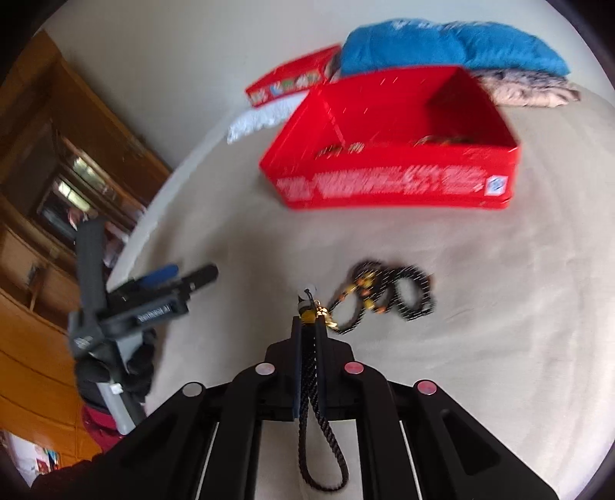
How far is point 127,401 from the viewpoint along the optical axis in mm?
152

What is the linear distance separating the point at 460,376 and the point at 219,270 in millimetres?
268

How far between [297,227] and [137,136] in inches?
65.93

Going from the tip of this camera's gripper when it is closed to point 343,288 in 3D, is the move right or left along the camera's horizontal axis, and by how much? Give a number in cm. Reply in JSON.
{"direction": "right", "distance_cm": 2.9}

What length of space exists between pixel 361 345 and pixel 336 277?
2.49 inches

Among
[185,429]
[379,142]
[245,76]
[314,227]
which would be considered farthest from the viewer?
[245,76]

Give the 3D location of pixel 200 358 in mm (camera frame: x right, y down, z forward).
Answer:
(-114, 103, 219)

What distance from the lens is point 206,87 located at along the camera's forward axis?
745 millimetres

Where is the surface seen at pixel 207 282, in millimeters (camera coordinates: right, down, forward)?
(-97, 20, 214)

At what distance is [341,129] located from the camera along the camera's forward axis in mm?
328

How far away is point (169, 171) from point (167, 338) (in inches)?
57.98

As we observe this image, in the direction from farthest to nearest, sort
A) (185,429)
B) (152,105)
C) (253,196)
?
(152,105)
(253,196)
(185,429)

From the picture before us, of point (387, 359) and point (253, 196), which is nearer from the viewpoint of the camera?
point (387, 359)

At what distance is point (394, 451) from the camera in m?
0.041

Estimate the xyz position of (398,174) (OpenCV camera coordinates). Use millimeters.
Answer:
(75, -72, 176)

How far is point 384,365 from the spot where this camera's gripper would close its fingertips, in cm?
6.6

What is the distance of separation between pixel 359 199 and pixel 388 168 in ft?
0.164

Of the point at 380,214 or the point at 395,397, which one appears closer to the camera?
the point at 395,397

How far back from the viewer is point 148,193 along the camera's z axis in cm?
151.7

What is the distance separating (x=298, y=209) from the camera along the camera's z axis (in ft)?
0.867

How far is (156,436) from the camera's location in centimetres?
4.4

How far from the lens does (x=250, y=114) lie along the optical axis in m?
0.497

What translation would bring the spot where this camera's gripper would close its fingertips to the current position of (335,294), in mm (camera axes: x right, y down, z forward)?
(22, -10, 63)

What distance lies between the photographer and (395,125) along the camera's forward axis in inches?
11.00

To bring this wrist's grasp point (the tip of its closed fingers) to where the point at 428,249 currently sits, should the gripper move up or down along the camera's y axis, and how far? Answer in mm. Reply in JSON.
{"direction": "up", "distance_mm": 47}

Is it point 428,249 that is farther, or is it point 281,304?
point 281,304

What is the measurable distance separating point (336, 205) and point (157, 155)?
1.666 meters
